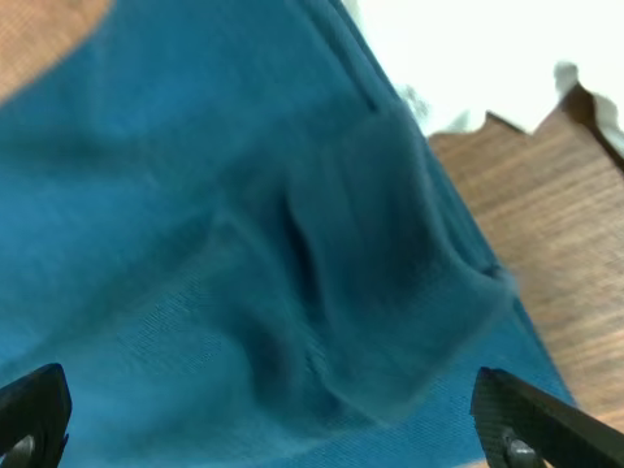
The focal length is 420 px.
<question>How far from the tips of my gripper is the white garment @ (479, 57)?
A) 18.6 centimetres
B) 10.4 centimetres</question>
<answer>B</answer>
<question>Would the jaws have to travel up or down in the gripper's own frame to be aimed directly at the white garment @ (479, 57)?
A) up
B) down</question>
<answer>A</answer>
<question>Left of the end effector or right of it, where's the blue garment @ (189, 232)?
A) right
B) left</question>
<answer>B</answer>
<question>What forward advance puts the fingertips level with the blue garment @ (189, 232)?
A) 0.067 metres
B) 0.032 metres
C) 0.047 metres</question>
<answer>A</answer>
